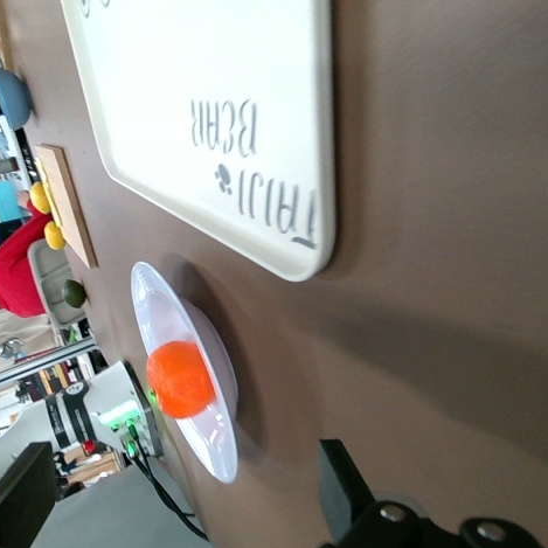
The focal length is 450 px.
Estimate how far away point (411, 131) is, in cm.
15.5
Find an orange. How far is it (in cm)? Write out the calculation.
Location: (180, 377)
Edge pixels: (164, 345), (196, 415)
Size in pixels = sqrt((196 - 164)^2 + (415 - 345)^2) = 77 px
True size ≈ 7.1 cm
Distance from the camera = focal length * true size / size in pixels = 450 * 7.1 / 77 = 41.5 cm
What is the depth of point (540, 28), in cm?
11.2
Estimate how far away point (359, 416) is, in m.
0.24
